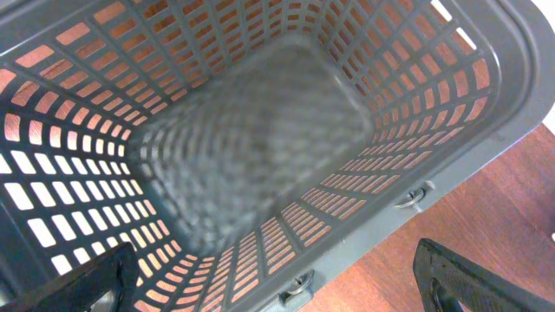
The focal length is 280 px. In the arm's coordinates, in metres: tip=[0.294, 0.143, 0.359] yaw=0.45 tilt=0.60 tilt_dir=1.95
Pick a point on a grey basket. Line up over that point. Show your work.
Grey basket: at (228, 129)
Going straight down, the gripper lands at: (265, 210)
Offset right in the image ≈ -0.061 m
Offset up in the image ≈ 0.126 m
Image right, in the arm's axes = (cos(yaw), sin(yaw)) = (cos(0.45), sin(0.45)) = (0.900, 0.435)
Image up, in the arm's axes = (-sin(yaw), cos(yaw)) = (-0.435, 0.900)
Move = offset right × image right + offset up × image up = -0.061 × (0.900, 0.435) + 0.126 × (-0.435, 0.900) = (-0.110, 0.087) m
Goal = tip + move = (0.294, 0.143) + (-0.110, 0.087) = (0.184, 0.230) m
Length of the move = √((-0.110)² + 0.087²) = 0.140 m
Lined up before the move (within 0.02 m)? 0.140 ≥ 0.02, so no
